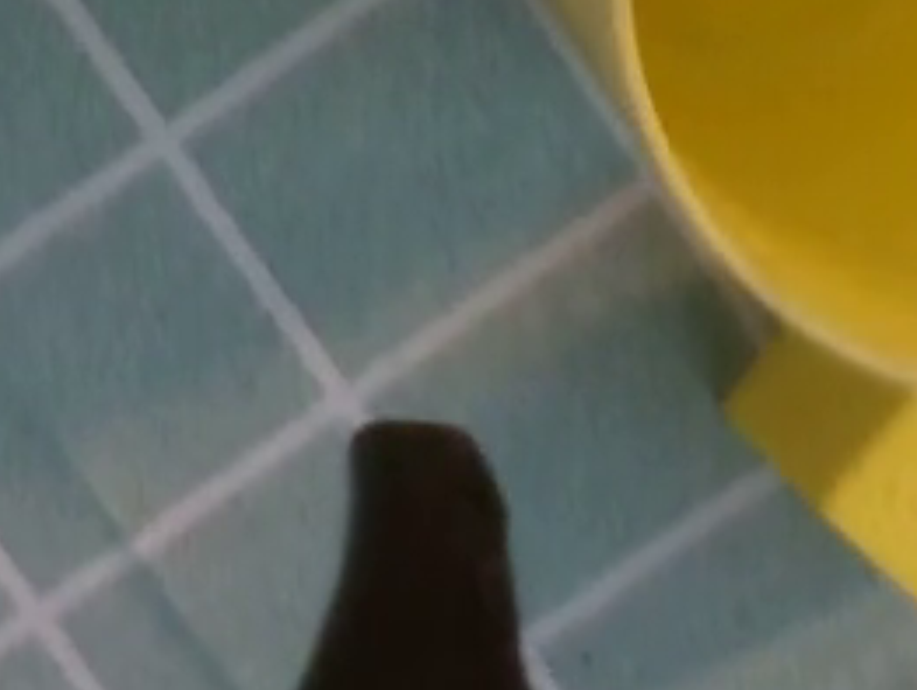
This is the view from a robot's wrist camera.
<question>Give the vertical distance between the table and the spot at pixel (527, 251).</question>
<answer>0.0 cm</answer>
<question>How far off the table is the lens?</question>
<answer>25.8 cm</answer>
